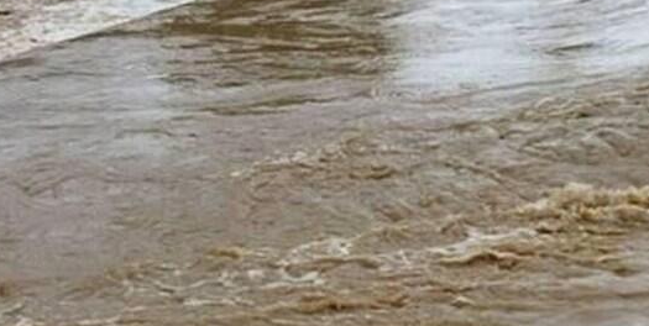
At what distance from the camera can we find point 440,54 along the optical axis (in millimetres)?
7976

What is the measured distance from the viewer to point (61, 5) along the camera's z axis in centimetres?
1223

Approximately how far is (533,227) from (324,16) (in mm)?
6543

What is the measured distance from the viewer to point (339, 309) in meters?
3.71

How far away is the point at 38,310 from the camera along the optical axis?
381cm

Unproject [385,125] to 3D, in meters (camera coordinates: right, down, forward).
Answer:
(0.30, -0.19, 5.95)

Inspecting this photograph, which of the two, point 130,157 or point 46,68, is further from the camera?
point 46,68

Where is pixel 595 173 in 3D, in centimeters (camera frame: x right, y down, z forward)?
(112, 4, 498)

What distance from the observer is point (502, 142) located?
214 inches

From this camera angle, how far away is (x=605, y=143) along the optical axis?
5.29 meters

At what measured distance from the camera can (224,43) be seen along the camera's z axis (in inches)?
364

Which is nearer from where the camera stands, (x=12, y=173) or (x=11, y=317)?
(x=11, y=317)

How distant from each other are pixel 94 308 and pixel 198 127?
2493 mm

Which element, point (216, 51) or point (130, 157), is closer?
point (130, 157)

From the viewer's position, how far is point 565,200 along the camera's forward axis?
460 cm

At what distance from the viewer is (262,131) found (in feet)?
19.9

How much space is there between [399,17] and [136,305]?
670 cm

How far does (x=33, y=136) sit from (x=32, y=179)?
0.89 meters

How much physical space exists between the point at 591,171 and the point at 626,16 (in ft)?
13.9

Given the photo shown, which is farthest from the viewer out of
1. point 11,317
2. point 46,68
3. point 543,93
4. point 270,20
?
point 270,20

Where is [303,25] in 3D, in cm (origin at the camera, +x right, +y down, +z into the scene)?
(-18, -116, 1013)

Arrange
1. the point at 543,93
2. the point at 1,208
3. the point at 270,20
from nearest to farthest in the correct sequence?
1. the point at 1,208
2. the point at 543,93
3. the point at 270,20

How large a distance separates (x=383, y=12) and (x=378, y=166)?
559cm
